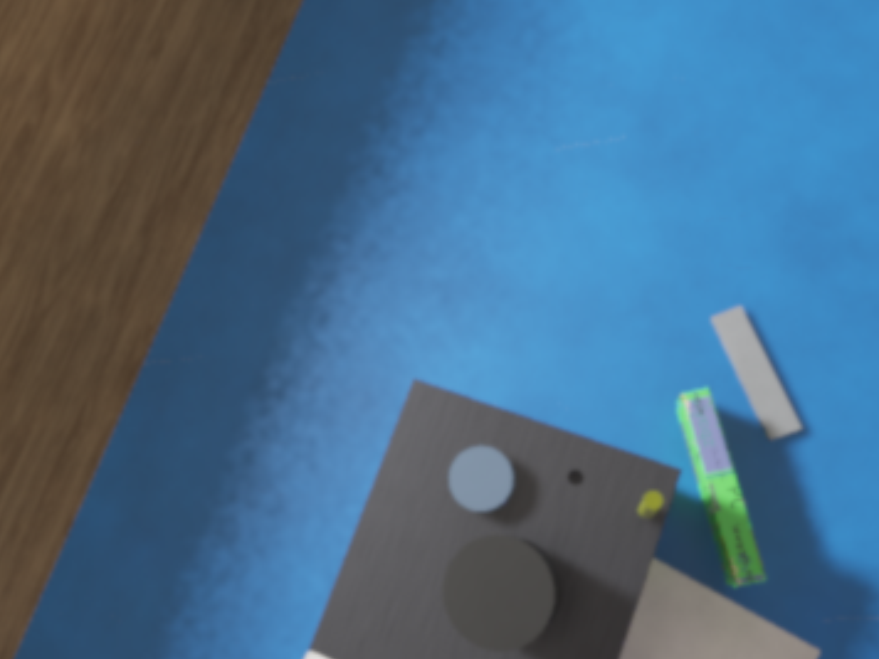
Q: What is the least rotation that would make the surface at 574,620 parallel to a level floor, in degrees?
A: 1 deg
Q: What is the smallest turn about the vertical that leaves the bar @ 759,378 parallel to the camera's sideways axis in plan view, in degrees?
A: 71 deg
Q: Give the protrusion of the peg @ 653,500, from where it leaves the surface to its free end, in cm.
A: 6 cm
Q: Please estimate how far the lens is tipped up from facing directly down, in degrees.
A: 21 deg
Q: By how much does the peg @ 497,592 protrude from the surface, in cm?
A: 4 cm
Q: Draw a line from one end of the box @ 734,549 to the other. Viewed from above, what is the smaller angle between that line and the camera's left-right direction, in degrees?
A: 79 deg
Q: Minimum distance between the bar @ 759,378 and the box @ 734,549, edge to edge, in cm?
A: 2 cm
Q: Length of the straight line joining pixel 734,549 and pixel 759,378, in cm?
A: 9 cm
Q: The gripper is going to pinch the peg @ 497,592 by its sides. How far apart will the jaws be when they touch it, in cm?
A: 4 cm
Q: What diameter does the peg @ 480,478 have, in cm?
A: 3 cm
